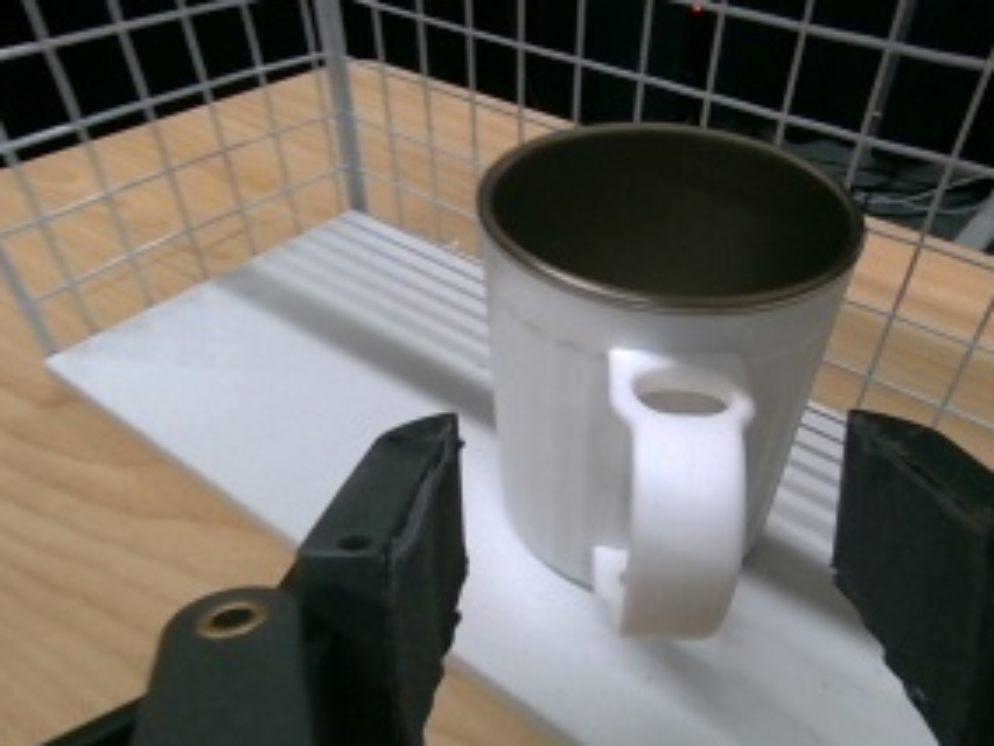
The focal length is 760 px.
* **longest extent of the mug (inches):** 5.0
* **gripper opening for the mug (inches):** 3.1
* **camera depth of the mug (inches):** 6.1
